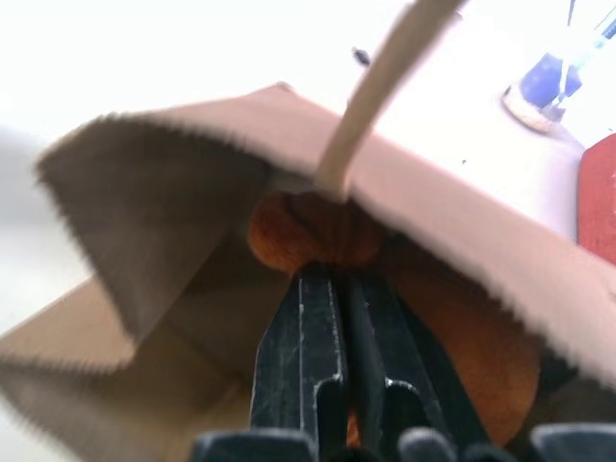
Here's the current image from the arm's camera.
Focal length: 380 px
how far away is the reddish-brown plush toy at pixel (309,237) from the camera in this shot approximately 9.3cm
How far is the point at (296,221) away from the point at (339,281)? approximately 2.0cm
